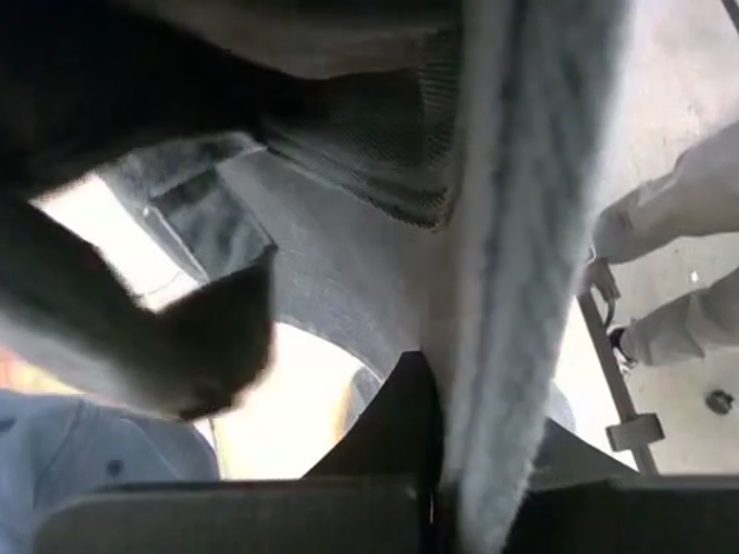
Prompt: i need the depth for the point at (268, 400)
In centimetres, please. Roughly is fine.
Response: Its depth is about 44 centimeters.

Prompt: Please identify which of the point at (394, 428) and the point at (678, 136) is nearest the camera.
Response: That's the point at (394, 428).

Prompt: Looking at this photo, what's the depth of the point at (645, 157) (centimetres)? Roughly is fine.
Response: The point at (645, 157) sits about 171 centimeters away.

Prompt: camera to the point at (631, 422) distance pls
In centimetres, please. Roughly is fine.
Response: The point at (631, 422) sits about 47 centimeters away.

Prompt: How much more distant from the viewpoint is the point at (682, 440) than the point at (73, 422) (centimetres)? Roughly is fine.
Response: Looks like 97 centimeters.

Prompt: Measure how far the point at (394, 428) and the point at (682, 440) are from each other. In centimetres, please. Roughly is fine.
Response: Looks like 146 centimeters.

